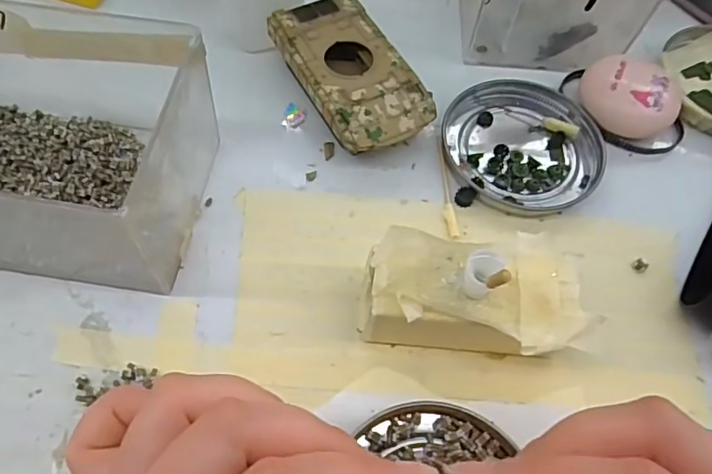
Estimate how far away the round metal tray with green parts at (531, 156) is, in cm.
28.3
